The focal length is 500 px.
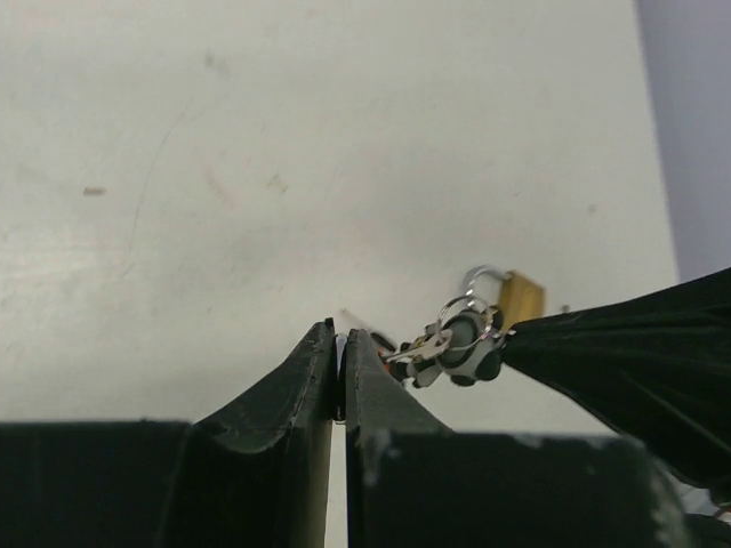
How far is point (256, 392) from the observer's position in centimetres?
9.3

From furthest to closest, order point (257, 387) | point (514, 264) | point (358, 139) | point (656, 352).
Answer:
point (514, 264) → point (358, 139) → point (656, 352) → point (257, 387)

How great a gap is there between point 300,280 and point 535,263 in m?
0.257

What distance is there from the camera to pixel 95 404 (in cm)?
28.8

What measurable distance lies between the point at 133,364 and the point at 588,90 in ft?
1.824

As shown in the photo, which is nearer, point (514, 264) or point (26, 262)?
point (26, 262)

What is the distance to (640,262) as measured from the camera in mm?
600

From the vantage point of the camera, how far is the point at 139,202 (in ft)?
1.020

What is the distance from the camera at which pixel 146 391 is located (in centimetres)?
30.3

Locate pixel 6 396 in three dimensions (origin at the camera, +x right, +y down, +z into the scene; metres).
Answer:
(-0.198, 0.068, 0.266)

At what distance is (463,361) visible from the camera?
0.613 feet

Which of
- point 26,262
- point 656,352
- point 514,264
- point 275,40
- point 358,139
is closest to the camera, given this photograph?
point 656,352

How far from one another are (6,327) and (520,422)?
0.417 m

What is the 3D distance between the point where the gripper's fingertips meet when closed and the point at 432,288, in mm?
287

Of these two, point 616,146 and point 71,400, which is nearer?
point 71,400

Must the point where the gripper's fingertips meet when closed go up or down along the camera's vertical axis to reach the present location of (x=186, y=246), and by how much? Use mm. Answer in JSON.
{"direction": "up", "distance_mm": 37}

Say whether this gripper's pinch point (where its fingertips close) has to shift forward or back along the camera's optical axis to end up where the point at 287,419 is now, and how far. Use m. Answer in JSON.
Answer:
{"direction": "back", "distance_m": 0.070}

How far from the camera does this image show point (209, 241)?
0.332m

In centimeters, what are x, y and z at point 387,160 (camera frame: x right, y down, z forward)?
(1.8, -9.5, 41.5)

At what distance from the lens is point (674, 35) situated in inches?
28.00

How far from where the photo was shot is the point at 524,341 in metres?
0.168

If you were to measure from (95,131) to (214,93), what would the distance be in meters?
0.083

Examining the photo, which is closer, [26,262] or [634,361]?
[634,361]

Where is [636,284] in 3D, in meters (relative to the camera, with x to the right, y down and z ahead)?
(0.324, 0.013, 0.592)

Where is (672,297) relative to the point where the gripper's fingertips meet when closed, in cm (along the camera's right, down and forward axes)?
(10.0, -1.2, 0.1)

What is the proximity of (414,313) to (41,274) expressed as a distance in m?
0.267

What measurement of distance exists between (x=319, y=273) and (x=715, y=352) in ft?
0.892
